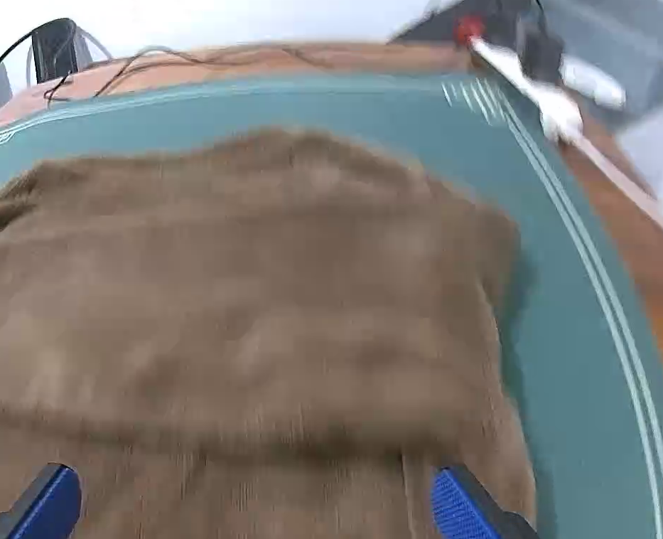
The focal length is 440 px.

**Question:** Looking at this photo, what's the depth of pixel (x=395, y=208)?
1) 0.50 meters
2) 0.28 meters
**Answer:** 2

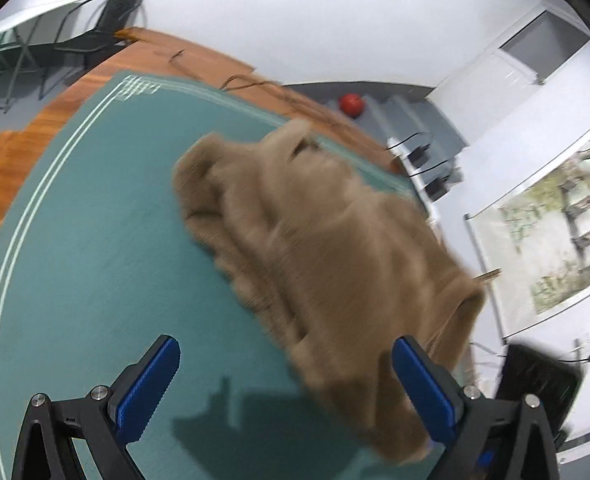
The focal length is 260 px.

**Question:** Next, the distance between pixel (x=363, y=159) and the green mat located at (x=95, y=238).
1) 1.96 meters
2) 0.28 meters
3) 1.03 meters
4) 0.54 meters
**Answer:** 4

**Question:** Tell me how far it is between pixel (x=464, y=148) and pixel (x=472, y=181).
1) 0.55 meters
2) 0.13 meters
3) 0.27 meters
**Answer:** 3

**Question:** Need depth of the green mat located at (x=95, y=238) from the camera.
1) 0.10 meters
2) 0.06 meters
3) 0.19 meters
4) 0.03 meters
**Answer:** 3

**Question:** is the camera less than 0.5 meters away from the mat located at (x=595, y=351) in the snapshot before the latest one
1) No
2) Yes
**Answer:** 2

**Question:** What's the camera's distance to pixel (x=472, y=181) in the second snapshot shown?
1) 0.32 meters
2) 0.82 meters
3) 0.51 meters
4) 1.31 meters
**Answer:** 4

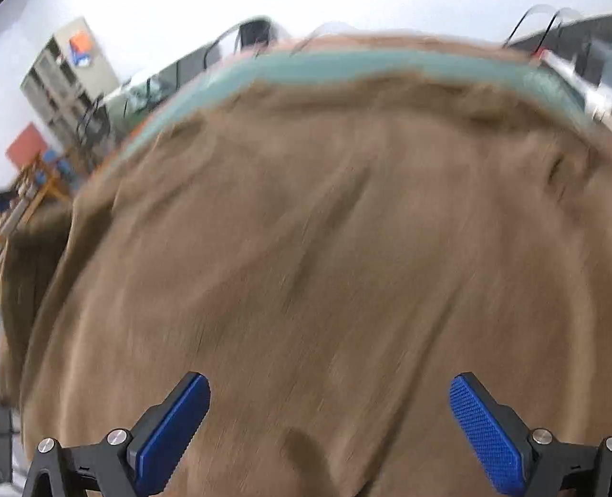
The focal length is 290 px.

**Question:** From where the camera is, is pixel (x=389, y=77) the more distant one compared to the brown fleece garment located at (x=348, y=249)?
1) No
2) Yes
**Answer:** 2

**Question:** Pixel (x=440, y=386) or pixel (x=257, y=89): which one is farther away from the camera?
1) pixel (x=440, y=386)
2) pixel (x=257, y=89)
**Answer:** 2

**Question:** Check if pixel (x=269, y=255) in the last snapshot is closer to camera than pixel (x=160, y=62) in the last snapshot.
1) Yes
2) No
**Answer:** 1

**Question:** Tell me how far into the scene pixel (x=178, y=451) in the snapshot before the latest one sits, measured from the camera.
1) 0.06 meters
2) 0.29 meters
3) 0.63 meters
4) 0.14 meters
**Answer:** 4

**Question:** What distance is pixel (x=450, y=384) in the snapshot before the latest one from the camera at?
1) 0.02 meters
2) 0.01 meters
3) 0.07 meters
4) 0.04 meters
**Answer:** 3

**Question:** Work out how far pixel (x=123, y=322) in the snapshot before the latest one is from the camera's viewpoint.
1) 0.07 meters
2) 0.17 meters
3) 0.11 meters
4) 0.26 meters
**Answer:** 2

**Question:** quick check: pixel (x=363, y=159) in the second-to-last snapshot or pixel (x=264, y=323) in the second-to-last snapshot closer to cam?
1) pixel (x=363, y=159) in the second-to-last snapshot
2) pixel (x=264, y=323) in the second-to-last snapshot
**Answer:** 2

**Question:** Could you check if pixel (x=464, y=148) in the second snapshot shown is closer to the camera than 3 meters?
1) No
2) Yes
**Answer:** 2

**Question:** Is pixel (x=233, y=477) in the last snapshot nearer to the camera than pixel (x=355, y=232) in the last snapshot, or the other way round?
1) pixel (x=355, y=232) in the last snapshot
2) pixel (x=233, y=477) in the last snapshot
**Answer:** 2

